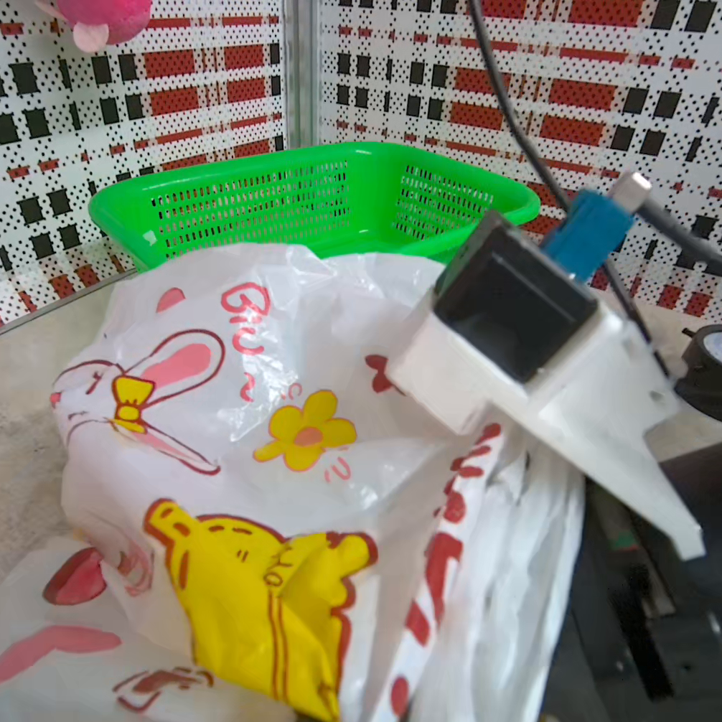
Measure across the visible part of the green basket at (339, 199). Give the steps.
Actual span: about 40.4 cm
Opposite edges: (90, 211), (537, 198)
Span in pixels = sqrt((537 - 90)^2 + (211 - 198)^2) = 447 px
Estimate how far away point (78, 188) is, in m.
0.511
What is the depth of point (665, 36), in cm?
47.6
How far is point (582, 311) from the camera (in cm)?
11.4
